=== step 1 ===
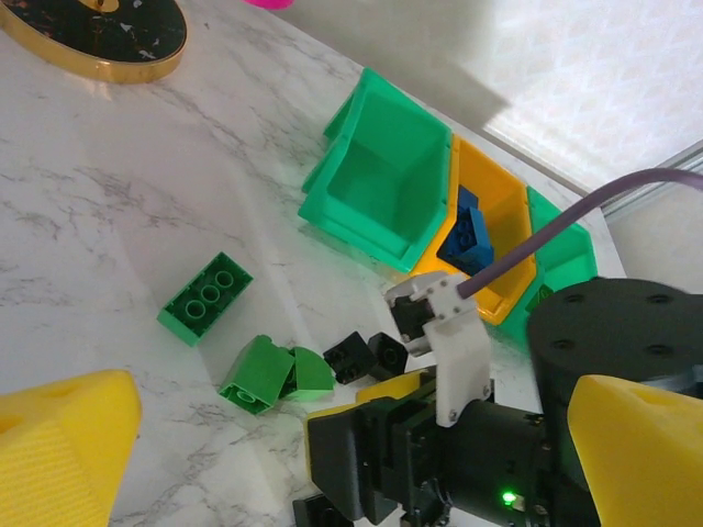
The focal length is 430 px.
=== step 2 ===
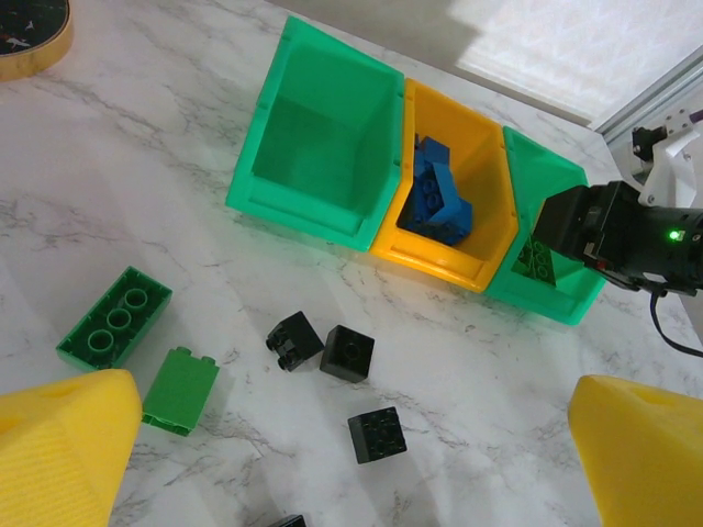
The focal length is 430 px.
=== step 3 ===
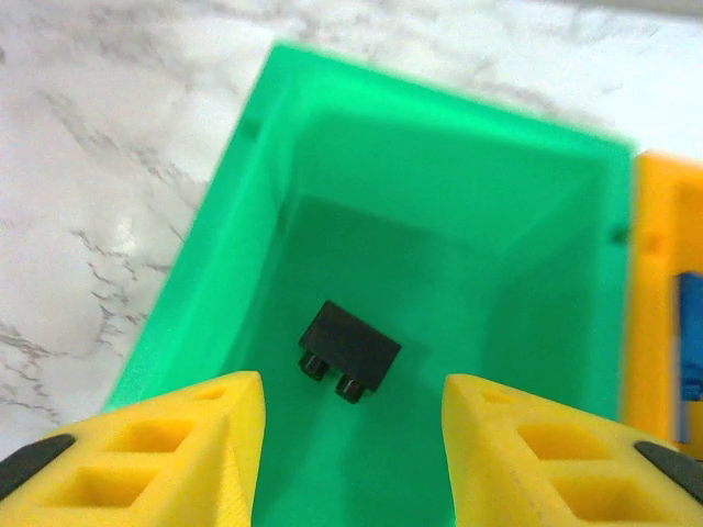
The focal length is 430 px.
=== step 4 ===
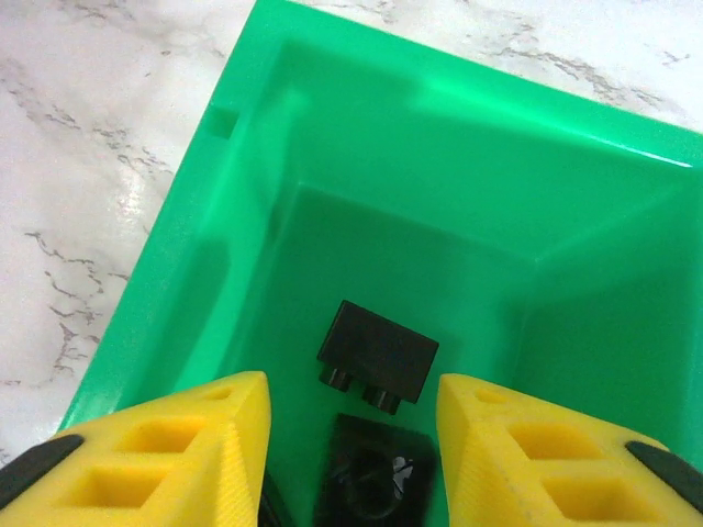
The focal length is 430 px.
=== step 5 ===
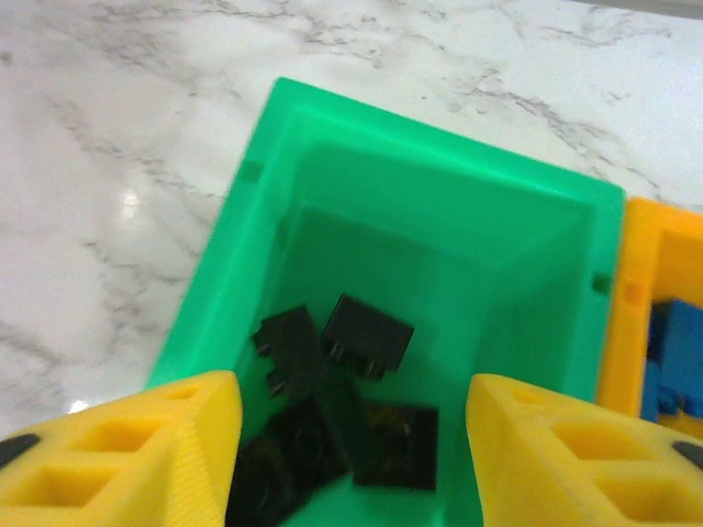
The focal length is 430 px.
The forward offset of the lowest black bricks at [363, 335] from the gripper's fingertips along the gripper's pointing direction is 62 mm.
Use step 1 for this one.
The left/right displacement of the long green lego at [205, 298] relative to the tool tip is 107 mm to the left.
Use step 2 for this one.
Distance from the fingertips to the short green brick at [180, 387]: 185 mm.
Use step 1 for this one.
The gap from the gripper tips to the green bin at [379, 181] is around 419 mm.
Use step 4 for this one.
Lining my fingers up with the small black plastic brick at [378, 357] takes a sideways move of 7 mm to the right.
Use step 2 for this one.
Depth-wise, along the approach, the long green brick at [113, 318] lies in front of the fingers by 138 mm.
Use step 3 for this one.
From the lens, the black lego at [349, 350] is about 150 mm away.
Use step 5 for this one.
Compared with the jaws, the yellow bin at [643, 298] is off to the right.
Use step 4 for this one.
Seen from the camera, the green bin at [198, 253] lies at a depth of 85 mm.
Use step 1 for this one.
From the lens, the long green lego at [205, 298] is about 306 mm away.
